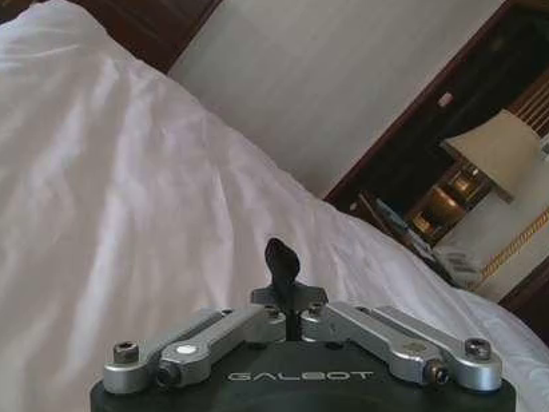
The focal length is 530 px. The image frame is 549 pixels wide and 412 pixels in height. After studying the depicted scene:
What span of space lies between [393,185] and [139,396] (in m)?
3.74

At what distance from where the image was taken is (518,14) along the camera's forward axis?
3.36 m

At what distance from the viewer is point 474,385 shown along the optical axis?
0.13m

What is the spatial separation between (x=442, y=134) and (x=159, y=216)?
3.19m

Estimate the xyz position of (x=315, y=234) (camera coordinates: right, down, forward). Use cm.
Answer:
(10.1, 6.9, 130.5)

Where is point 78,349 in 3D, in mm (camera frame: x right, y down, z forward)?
(-167, 122, 447)

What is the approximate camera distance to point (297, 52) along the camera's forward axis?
11.041 feet

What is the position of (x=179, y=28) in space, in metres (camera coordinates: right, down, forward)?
(-0.497, -0.928, 2.693)

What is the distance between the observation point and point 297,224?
1.25 meters

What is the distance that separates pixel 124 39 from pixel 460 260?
1.96 metres

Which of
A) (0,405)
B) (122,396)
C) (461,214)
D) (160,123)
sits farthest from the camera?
(461,214)

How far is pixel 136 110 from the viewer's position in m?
1.01

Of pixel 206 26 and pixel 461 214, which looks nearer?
pixel 461 214

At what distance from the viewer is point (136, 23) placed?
2635 mm

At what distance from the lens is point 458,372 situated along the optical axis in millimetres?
135

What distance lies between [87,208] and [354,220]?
4.196 feet

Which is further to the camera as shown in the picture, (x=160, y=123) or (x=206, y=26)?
(x=206, y=26)

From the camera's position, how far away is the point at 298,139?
365.7 centimetres

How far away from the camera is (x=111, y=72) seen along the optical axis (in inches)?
43.15

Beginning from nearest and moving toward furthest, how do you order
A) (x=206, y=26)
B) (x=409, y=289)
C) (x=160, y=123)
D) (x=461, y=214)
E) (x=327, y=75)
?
(x=160, y=123) → (x=409, y=289) → (x=461, y=214) → (x=206, y=26) → (x=327, y=75)

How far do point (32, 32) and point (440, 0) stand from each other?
3.08 m

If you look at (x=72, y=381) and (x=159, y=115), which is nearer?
(x=72, y=381)

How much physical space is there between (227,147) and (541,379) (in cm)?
118.9
